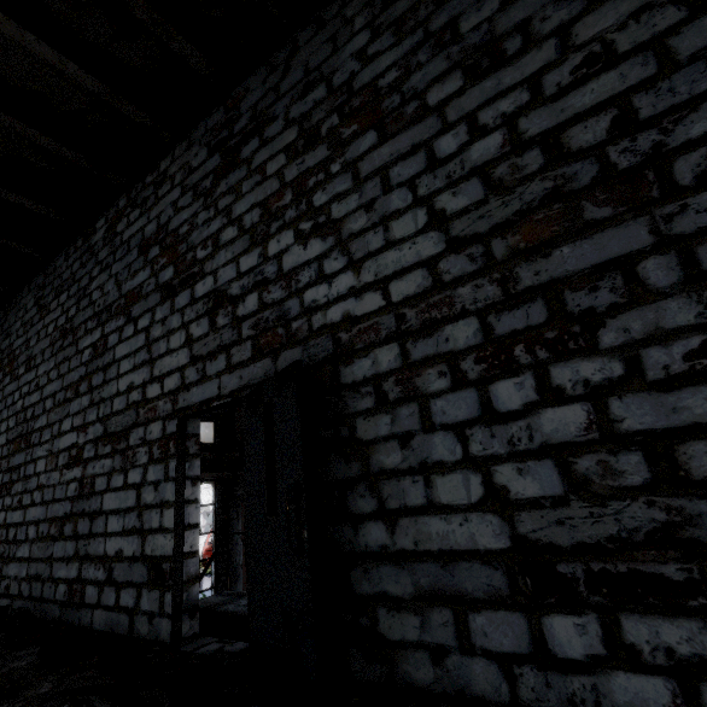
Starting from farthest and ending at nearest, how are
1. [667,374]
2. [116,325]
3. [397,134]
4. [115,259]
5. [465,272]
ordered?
[115,259]
[116,325]
[397,134]
[465,272]
[667,374]

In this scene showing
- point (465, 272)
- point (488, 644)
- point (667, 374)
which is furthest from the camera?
point (465, 272)

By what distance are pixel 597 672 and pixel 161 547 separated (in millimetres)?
3919

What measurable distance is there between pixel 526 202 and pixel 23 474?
27.7ft

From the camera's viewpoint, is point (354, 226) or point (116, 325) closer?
point (354, 226)

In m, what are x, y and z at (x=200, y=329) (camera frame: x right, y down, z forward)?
(-1.73, -0.27, 4.45)

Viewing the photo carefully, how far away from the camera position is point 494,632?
2144 millimetres

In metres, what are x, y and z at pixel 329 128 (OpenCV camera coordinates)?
(-0.23, -2.23, 3.86)

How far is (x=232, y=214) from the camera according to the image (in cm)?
457

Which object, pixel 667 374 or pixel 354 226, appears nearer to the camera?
pixel 667 374

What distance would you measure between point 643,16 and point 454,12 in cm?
150

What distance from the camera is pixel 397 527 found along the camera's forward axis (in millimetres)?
2603

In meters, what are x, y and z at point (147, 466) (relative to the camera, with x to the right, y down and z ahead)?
(-2.38, 1.31, 4.51)

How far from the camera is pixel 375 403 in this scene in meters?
2.90

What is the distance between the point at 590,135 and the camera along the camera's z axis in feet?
7.88

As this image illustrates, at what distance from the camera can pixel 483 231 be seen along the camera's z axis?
2.69 meters

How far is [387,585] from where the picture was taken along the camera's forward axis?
2558 mm

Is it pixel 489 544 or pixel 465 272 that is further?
pixel 465 272

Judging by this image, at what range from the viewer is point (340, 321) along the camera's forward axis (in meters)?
3.27

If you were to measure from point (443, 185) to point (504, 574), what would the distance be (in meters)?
2.68

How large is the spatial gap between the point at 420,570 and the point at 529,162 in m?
2.79

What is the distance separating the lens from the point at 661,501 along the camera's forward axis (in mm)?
1848

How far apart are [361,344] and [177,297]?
2953 millimetres
